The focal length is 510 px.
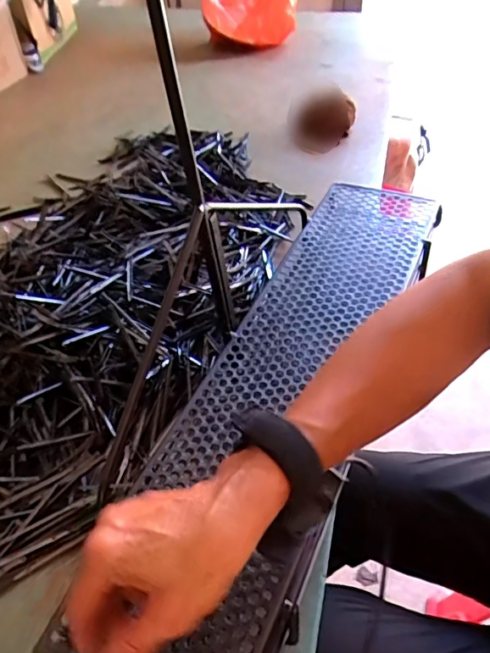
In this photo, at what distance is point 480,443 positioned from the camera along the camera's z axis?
1.137 m

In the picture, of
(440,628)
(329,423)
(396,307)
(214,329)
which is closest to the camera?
(329,423)

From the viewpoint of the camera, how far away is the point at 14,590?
1.453ft

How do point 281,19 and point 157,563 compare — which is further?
point 281,19

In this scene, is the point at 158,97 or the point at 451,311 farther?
the point at 158,97

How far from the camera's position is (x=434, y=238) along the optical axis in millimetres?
669

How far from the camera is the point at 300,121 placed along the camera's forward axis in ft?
2.994

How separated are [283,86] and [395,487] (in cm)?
81.1

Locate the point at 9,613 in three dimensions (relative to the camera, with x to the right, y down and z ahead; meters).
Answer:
(-0.198, 0.243, 0.433)

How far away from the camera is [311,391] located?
1.021ft

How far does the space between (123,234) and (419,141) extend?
83.8 cm

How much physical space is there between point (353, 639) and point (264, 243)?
18.93 inches

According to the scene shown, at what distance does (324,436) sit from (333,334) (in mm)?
212

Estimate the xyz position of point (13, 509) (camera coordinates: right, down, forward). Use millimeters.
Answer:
(-214, 169, 474)

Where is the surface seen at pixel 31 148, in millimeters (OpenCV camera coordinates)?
(-389, -325, 940)

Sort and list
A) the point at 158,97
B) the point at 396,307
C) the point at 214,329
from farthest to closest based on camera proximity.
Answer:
1. the point at 158,97
2. the point at 214,329
3. the point at 396,307

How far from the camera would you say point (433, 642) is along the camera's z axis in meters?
0.437

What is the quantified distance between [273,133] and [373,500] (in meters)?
0.668

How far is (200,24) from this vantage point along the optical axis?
1.176m

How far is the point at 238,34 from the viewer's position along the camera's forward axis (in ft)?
3.515

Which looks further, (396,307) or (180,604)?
(396,307)

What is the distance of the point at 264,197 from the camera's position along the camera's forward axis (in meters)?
0.765

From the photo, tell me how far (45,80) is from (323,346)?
3.260 ft
